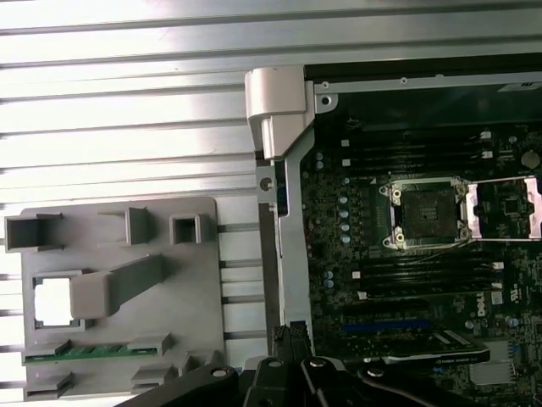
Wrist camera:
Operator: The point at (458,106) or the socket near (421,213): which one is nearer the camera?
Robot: The point at (458,106).
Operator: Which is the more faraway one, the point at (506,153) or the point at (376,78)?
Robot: The point at (506,153).
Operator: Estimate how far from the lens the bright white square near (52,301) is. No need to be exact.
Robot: 352 mm.
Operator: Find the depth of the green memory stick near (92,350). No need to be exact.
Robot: 352 mm.
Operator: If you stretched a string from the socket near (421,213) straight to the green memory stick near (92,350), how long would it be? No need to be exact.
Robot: 377 mm.
